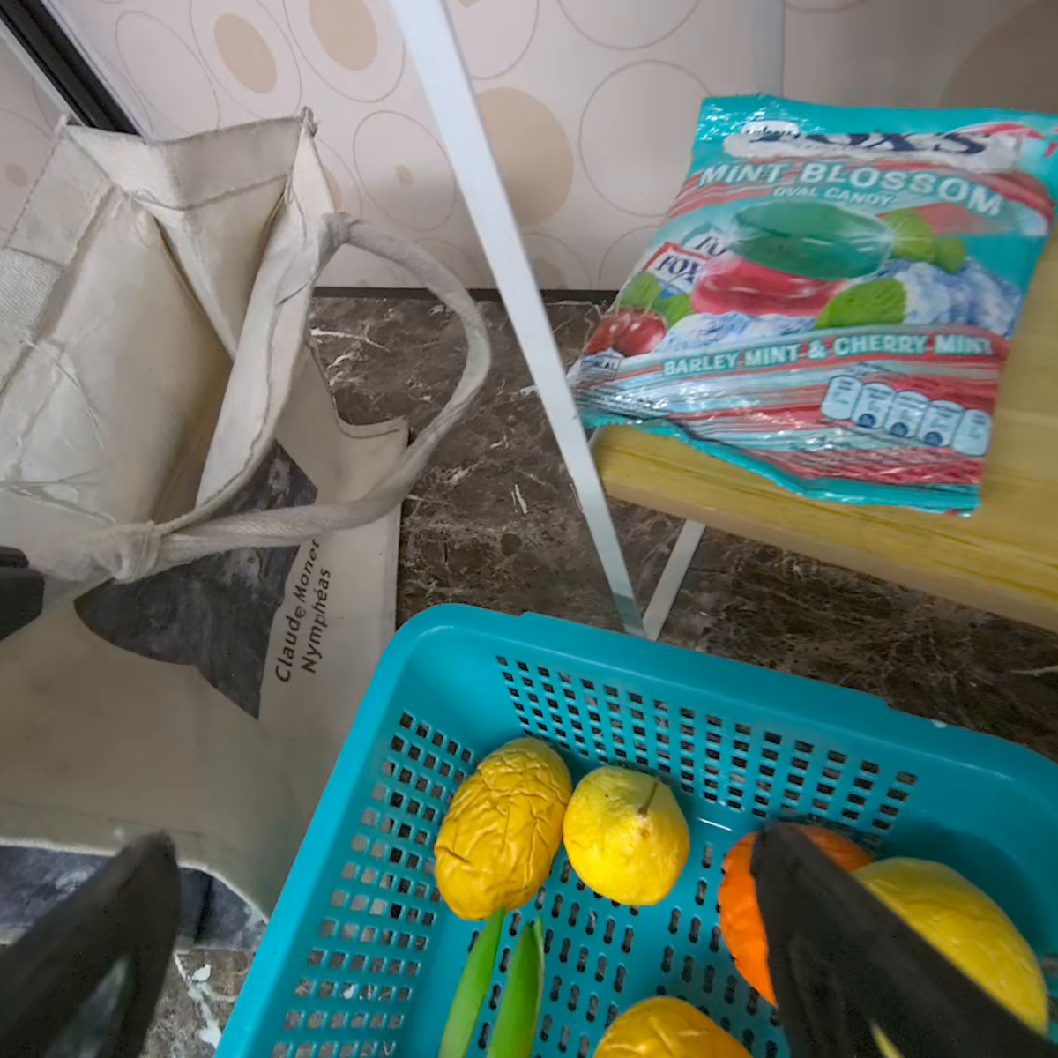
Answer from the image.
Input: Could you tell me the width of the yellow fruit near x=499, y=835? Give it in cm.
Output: roughly 5.4 cm
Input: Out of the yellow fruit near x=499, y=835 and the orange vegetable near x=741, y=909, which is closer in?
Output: That would be the orange vegetable.
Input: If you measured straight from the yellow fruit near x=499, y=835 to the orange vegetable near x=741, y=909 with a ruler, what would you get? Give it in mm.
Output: roughly 103 mm
